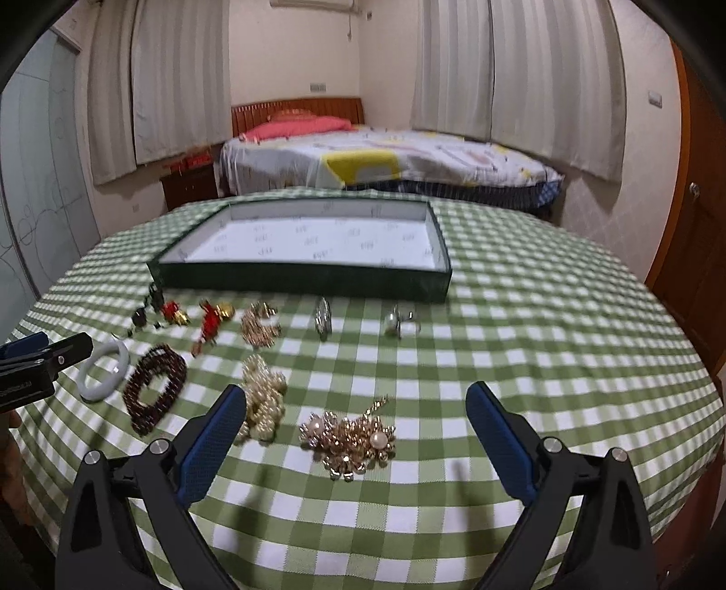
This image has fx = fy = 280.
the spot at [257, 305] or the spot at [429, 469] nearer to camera spot at [429, 469]
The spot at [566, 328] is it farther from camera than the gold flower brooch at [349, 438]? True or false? True.
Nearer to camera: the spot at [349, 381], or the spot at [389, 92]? spot at [349, 381]
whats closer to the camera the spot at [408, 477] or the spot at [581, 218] spot at [408, 477]
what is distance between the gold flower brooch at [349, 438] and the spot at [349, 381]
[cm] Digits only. 4.7
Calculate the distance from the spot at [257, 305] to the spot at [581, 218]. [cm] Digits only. 174.9
